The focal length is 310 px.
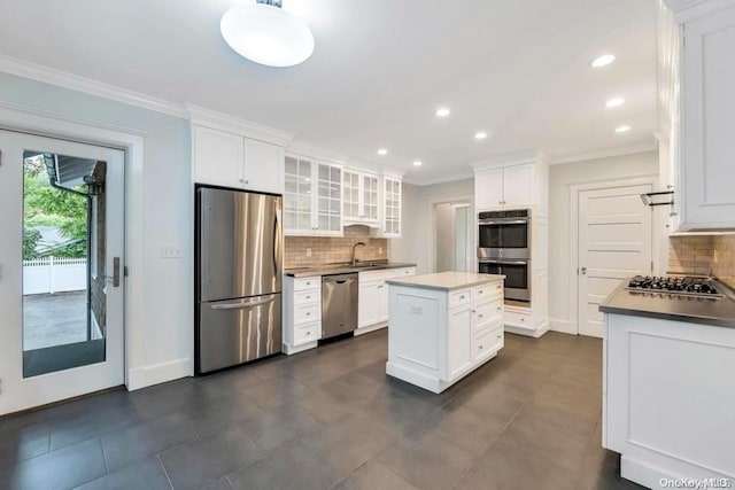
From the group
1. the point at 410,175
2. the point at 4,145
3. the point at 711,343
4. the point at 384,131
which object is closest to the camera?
the point at 711,343

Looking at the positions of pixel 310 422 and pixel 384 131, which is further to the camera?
pixel 384 131

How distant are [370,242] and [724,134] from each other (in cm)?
442

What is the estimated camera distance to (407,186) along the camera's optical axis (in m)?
6.17

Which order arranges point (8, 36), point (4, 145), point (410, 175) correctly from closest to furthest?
point (8, 36), point (4, 145), point (410, 175)

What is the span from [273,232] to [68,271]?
171 centimetres

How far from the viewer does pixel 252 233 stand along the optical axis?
10.7 ft

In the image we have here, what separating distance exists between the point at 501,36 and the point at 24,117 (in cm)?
329

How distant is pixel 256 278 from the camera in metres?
3.31

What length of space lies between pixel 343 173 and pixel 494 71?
270cm

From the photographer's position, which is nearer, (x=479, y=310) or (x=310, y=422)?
(x=310, y=422)

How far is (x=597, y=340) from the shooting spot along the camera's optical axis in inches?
162

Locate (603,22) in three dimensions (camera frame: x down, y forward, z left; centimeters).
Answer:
(-125, 176, -133)

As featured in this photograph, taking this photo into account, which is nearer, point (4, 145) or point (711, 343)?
point (711, 343)

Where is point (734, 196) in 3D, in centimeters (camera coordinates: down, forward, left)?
(-20, 133, -155)

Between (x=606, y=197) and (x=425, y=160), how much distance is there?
98.0 inches

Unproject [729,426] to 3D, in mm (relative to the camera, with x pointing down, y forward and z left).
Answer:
(821, 1420, -1640)

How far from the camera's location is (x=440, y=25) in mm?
1798

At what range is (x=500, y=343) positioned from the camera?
3.42 meters

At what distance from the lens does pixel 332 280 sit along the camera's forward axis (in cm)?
397

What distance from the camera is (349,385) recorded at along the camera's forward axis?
2812 millimetres

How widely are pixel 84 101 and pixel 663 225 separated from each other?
563 cm

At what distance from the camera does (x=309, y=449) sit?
6.33ft
